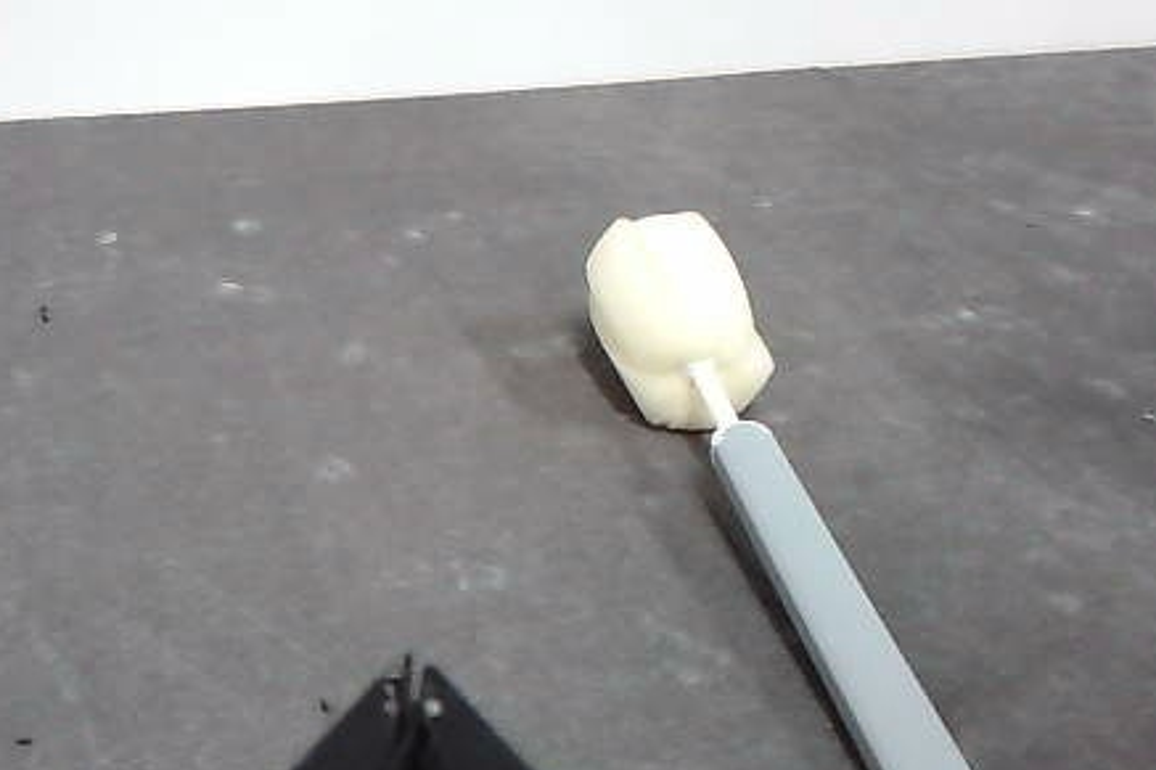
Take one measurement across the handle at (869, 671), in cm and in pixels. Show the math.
Actual size ≈ 1.8 cm
Edges: (831, 693), (901, 655)
Size in pixels = √((901 - 831)² + (693 - 655)²) = 80 px
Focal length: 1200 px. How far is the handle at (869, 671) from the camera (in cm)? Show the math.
Depth = focal length · actual size / size in pixels = 1200 · 1.8 / 80 = 27.0 cm
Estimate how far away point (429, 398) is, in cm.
42.9
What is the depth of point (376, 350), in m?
0.462
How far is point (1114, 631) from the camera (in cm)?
32.4
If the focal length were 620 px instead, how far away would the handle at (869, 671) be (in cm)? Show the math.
Depth = focal length · actual size / size in pixels = 620 · 1.8 / 80 = 13.9 cm
